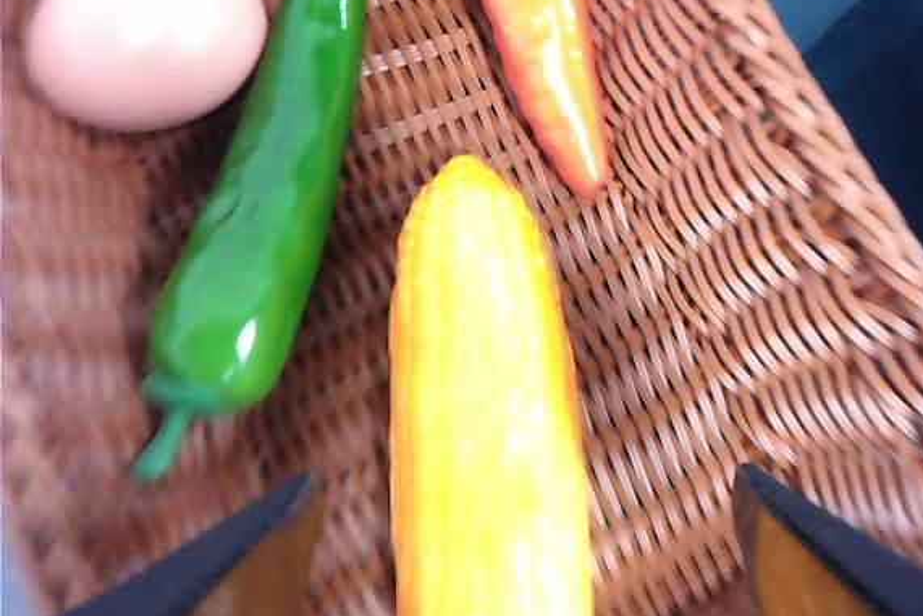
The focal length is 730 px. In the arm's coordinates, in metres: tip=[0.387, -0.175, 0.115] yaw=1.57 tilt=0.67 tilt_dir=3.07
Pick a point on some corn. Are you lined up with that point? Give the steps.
Corn: at (487, 458)
Going straight down, the gripper lands at: (525, 501)
Offset right in the picture ≈ -0.009 m
Offset up in the picture ≈ 0.009 m
Picture right, in the arm's axes = (cos(yaw), sin(yaw)) = (cos(1.57), sin(1.57)) = (0.001, 1.000)
Picture up, in the arm's axes = (-sin(yaw), cos(yaw)) = (-1.000, 0.001)
Move = offset right × picture right + offset up × picture up = -0.009 × (0.001, 1.000) + 0.009 × (-1.000, 0.001) = (-0.009, -0.009) m
New position = tip + move = (0.387, -0.175) + (-0.009, -0.009) = (0.378, -0.184) m
Distance to move = √((-0.009)² + (-0.009)²) = 0.013 m
Lined up (within 0.02 m)? 0.013 < 0.02, so yes
